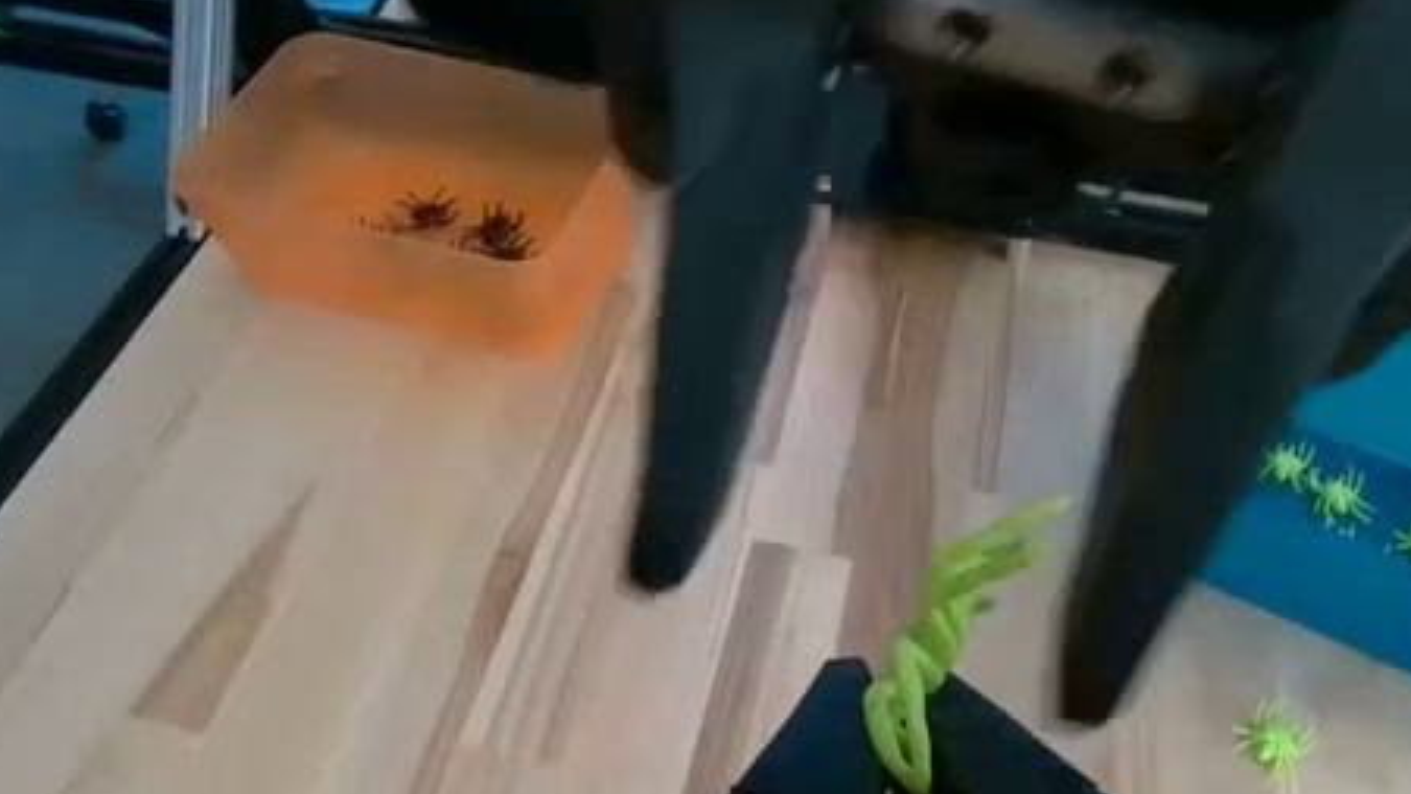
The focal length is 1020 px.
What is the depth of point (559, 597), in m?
0.42
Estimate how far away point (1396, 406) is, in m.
0.46
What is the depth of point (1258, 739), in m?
0.40
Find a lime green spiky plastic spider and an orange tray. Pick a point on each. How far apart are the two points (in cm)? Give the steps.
Lime green spiky plastic spider: at (901, 748), depth ≈ 8.6 cm
Orange tray: at (374, 133), depth ≈ 53.4 cm
Offset across the image ≈ 32.6 cm
Depth offset = 53.4 - 8.6 = 44.8 cm
Straight-line distance = √(offset across the image² + depth offset²) = √(32.6² + 44.8²) = 55.4 cm
